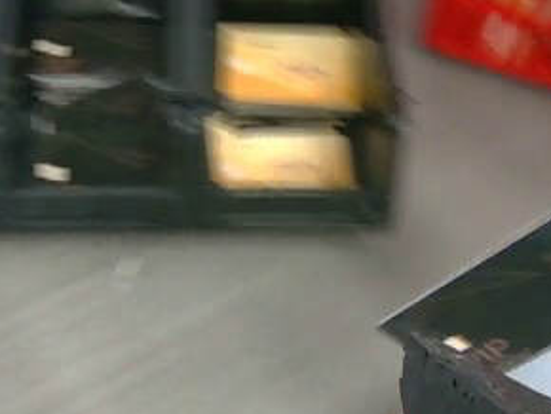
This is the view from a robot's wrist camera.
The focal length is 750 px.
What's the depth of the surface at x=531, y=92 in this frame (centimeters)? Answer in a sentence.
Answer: The distance from the camera to the surface at x=531, y=92 is 55 cm.
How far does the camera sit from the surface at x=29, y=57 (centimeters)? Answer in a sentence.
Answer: From the lens, the surface at x=29, y=57 is about 48 cm away.
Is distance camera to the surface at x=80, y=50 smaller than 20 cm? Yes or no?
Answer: no
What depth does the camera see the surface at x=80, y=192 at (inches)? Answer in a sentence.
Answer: From the viewpoint of this photo, the surface at x=80, y=192 is 17 in away.
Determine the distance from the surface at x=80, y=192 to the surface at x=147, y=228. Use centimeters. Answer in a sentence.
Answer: As the crow flies, the surface at x=80, y=192 to the surface at x=147, y=228 is 5 cm.
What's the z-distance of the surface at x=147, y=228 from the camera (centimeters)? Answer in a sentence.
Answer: Looking through the camera, the surface at x=147, y=228 is about 45 cm away.
